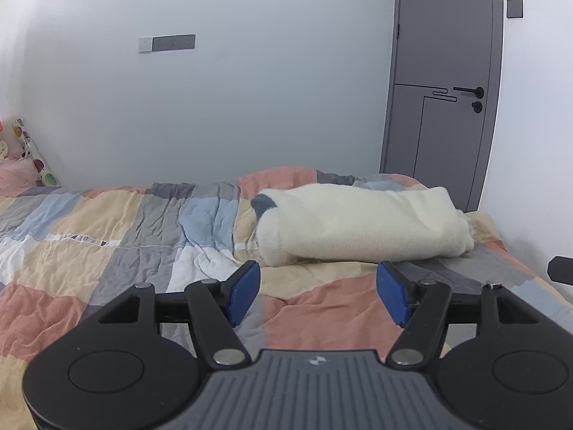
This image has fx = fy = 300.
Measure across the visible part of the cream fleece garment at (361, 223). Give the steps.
Real size ≈ 14.4 cm
Edges: (361, 187), (363, 262)
Size in pixels = √((363 - 361)² + (262 - 187)²) = 75 px
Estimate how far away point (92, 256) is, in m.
0.47
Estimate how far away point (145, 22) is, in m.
1.36
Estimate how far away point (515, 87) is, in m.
0.96
